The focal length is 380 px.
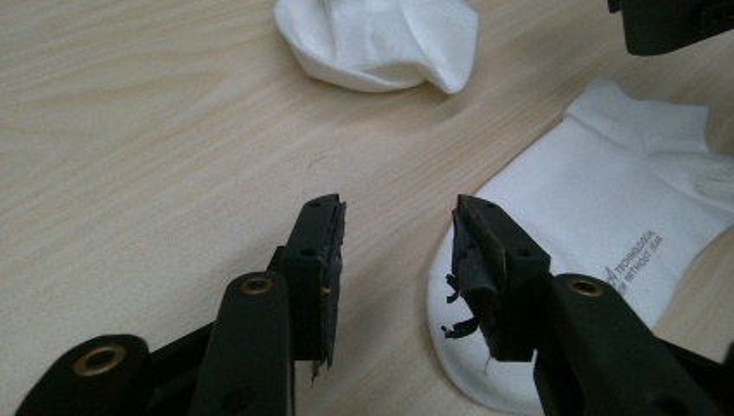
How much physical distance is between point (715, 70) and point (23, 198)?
35.6cm

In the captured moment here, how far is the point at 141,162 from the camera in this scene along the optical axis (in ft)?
0.45

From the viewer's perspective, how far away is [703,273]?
158 millimetres

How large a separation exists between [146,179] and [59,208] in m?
0.03

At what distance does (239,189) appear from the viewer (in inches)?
5.47

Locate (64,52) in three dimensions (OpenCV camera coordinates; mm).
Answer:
(-124, -64, 153)

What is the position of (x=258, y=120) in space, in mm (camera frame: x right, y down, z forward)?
(-45, -36, 154)

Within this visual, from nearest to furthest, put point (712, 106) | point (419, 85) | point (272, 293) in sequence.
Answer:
point (272, 293) < point (419, 85) < point (712, 106)

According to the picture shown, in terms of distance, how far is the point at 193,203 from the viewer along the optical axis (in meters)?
0.13

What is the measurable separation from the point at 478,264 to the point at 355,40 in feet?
0.40

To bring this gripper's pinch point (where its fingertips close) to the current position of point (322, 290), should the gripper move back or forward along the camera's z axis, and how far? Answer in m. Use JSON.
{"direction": "back", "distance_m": 0.044}

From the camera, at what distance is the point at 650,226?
0.16 m

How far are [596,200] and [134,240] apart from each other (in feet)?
0.60

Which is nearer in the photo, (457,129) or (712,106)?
(457,129)

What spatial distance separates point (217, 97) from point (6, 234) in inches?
3.31

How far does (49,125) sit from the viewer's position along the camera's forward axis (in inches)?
5.40

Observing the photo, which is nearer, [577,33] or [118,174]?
[118,174]

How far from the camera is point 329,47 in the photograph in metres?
0.17

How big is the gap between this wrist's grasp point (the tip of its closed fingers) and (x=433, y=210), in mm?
40

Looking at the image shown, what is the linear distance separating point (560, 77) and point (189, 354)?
21.6cm

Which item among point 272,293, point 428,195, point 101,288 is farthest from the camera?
point 428,195

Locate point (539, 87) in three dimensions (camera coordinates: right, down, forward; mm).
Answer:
(90, -63, 195)

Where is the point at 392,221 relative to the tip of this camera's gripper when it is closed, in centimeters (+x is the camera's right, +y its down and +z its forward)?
(0.0, -0.3, 3.0)

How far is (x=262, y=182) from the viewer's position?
14.2 cm

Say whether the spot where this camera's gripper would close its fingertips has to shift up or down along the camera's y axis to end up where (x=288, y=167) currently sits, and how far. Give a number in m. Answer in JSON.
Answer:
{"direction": "up", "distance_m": 0.023}

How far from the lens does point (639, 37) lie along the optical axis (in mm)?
135
